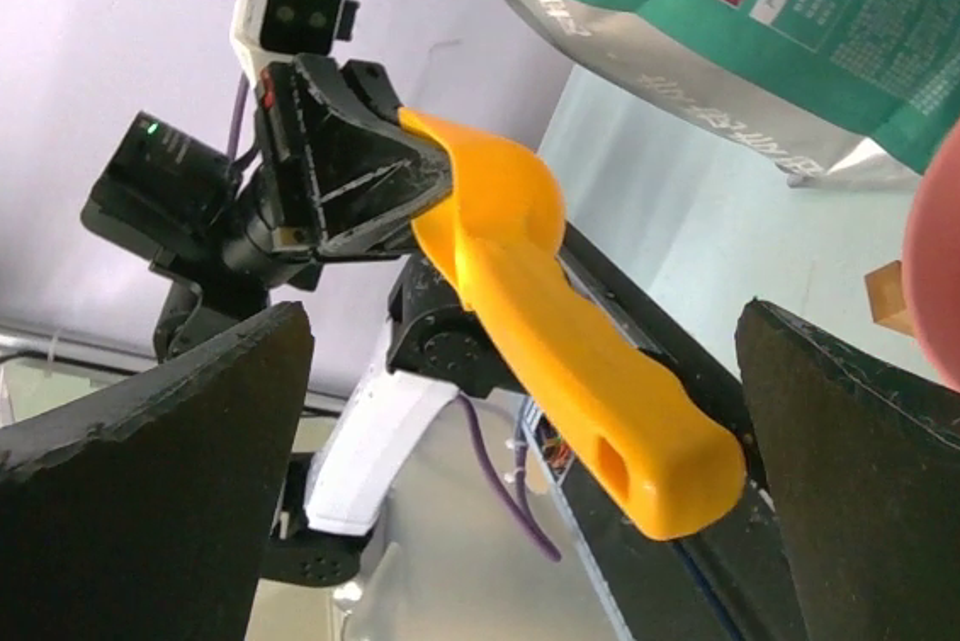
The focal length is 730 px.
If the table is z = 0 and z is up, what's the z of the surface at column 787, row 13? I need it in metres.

Roughly 0.117 m.

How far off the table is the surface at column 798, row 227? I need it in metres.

Roughly 0.000 m.

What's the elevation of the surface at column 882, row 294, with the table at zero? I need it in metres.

Roughly 0.045 m.

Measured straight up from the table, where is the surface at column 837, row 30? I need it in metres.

Roughly 0.094 m.

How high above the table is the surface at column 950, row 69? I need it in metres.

Roughly 0.033 m.

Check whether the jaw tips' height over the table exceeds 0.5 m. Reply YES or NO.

NO.

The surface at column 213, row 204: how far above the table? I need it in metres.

Roughly 0.272 m.

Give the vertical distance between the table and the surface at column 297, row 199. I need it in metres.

Roughly 0.236 m.

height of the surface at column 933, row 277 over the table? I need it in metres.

Roughly 0.048 m.

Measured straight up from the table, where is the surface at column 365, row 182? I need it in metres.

Roughly 0.213 m.

